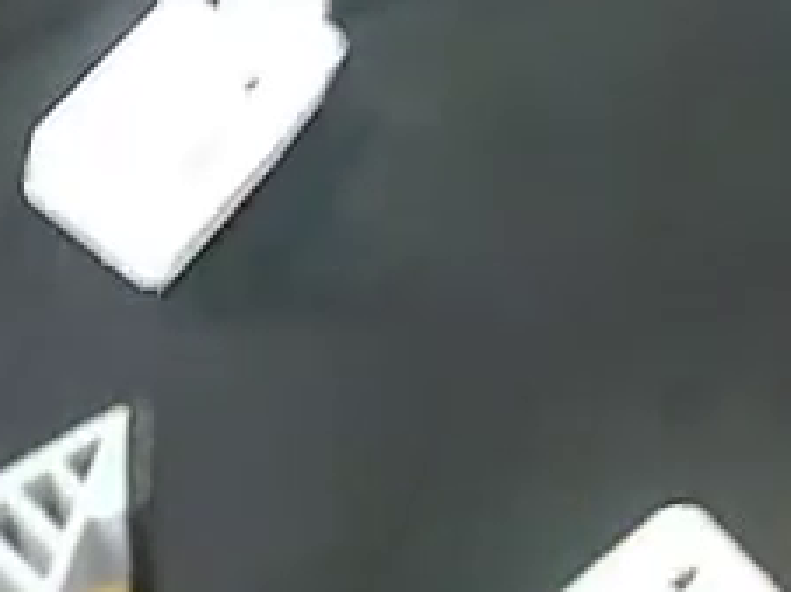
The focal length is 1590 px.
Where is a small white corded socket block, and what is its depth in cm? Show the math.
Location: (187, 113)
Endpoints: (118, 43), (263, 175)
Span in the image = sqrt((263 - 118)**2 + (175 - 43)**2) = 196 px
Real span ~ 3.1 cm
Depth = focal length * real span / span in the image = 1590 * 3.1 / 196 = 25.1 cm
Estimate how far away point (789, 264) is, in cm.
26.1
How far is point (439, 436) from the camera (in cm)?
24.3
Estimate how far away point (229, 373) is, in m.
0.247
